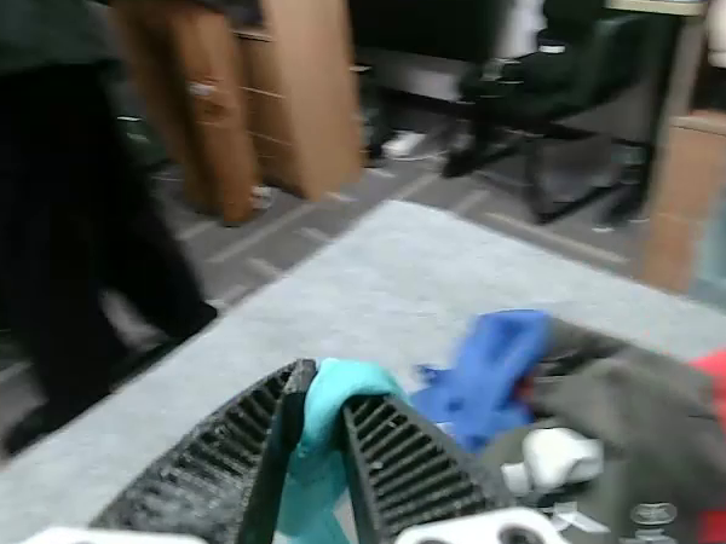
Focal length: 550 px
- Estimate the true distance between the teal shirt at 318,459 and the blue shirt at 487,371. Reply in plain English.
- They're about 26 centimetres apart.
- How much farther from the camera is the blue shirt at 487,371 than the teal shirt at 318,459? Reply in plain English.
- 24 centimetres farther.
- Determine whether pixel 675,466 is positioned farther from the camera than pixel 295,204.
- no
- Would pixel 323,231 be more than 80 centimetres from the camera in this shot?
- yes
- depth check: pixel 676,505 vs pixel 393,330, which is farther
Reply in plain English.
- Pixel 393,330 is more distant.
- Which is farther out, pixel 185,540 or pixel 472,351? Reply in plain English.
- Probably pixel 472,351.
- Pixel 675,466 and pixel 185,540: distance? Reply in plain English.
- Best guess: 30 centimetres.
